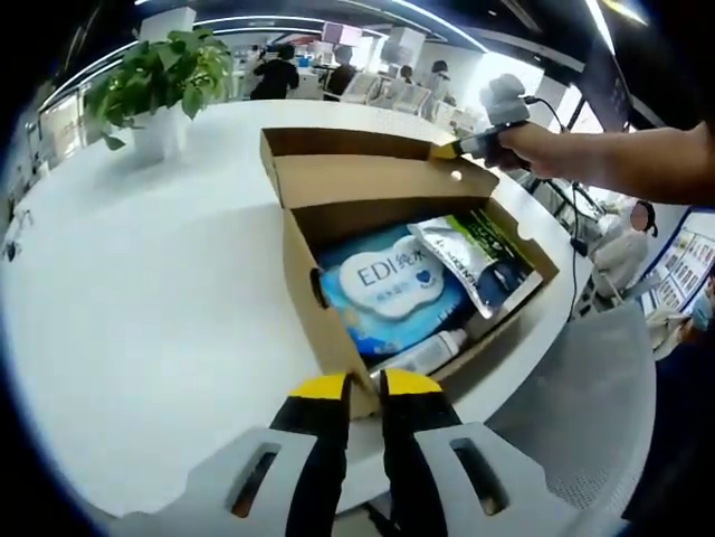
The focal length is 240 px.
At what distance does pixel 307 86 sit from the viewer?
224.3 cm

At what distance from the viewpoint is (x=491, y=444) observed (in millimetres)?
46

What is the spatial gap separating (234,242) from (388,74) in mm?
3977

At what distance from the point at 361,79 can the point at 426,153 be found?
7.972ft

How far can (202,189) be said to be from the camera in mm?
300

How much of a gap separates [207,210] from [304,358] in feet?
0.816

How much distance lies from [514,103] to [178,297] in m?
0.469

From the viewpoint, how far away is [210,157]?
1.215 feet

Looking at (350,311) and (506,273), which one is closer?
(350,311)

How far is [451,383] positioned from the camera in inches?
8.06

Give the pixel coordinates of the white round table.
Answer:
(146, 290)

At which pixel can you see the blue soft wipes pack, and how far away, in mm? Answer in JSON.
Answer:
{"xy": [391, 294], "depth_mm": 214}

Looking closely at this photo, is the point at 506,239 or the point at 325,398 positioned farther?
the point at 506,239

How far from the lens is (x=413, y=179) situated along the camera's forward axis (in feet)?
0.889

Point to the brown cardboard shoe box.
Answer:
(304, 284)

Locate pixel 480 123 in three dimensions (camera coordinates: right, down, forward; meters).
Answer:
(2.378, -2.967, 3.812)

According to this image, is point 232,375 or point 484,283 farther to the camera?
point 484,283

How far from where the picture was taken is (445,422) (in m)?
0.063

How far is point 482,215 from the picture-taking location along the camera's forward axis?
0.997 ft

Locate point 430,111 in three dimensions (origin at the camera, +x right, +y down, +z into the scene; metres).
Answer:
(1.032, -2.490, 3.088)
